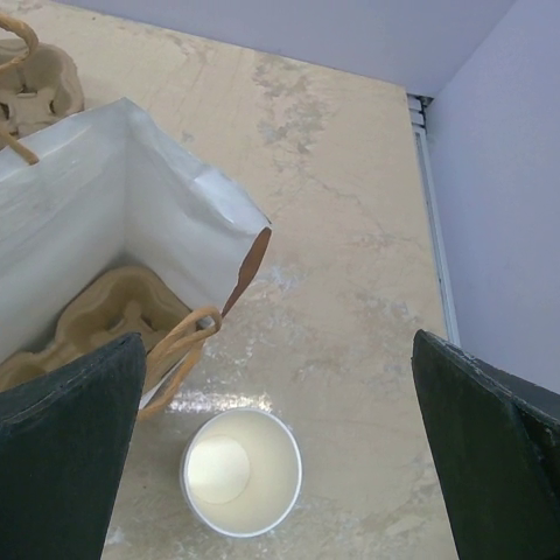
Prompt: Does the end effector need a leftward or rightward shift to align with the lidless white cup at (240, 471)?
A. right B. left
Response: B.

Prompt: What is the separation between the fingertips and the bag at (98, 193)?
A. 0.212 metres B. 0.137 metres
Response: A.

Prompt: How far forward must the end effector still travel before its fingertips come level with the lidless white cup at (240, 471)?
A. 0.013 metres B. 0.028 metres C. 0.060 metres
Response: C.

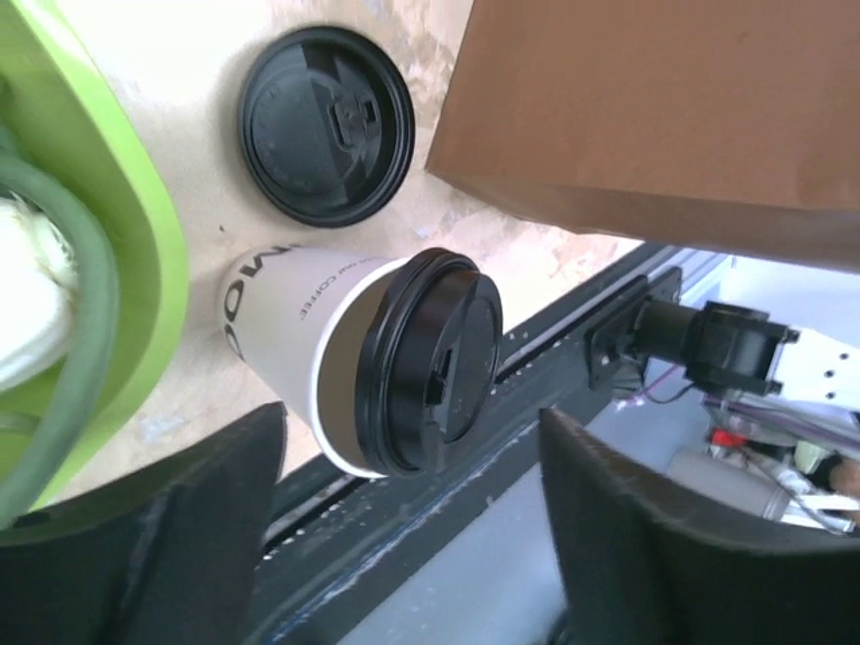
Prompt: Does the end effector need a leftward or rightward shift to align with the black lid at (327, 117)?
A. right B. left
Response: B.

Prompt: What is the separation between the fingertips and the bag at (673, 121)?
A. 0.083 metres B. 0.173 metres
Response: B.

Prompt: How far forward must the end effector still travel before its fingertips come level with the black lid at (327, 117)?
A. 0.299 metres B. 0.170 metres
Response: B.

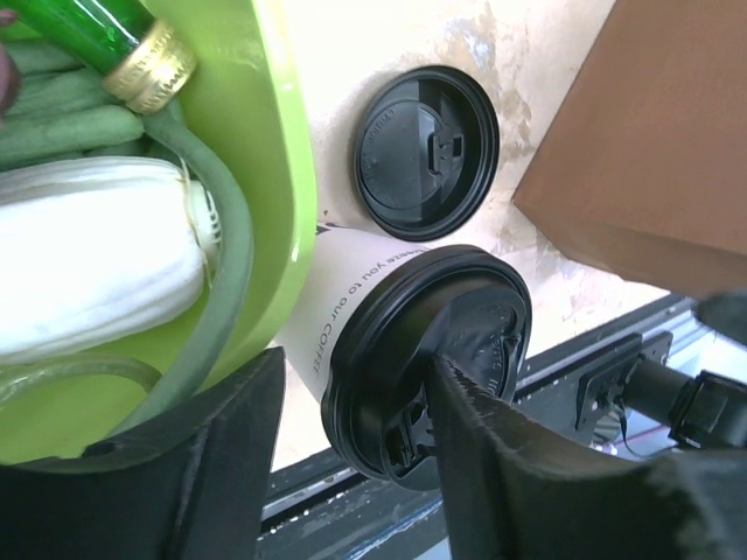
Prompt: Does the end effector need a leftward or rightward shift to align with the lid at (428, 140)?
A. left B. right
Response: B.

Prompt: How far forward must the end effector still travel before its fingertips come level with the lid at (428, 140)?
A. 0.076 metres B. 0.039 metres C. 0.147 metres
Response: C.

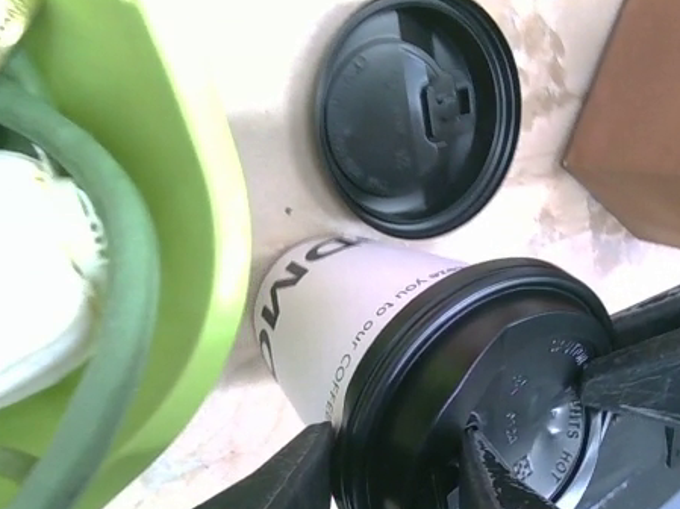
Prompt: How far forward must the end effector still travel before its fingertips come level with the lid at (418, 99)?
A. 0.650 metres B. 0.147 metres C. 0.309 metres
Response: B.

